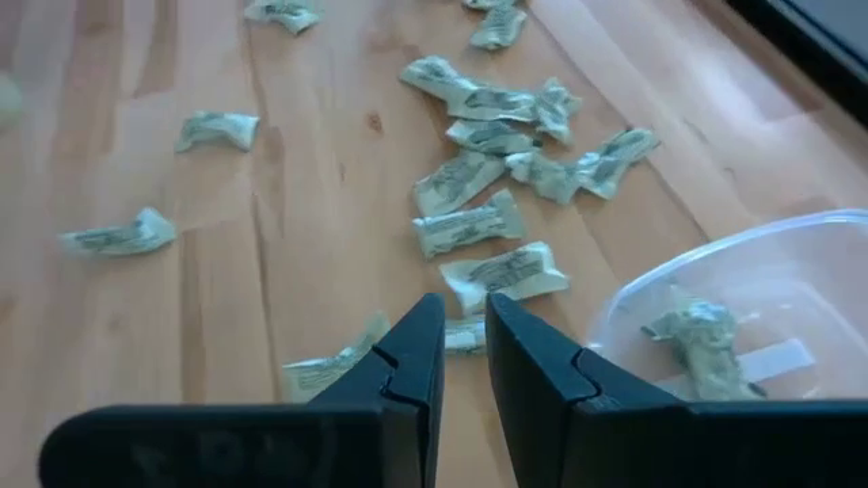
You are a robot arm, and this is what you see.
How close are the fingertips to the squarish container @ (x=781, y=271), distance-wise in inches? Just the number.
7.7
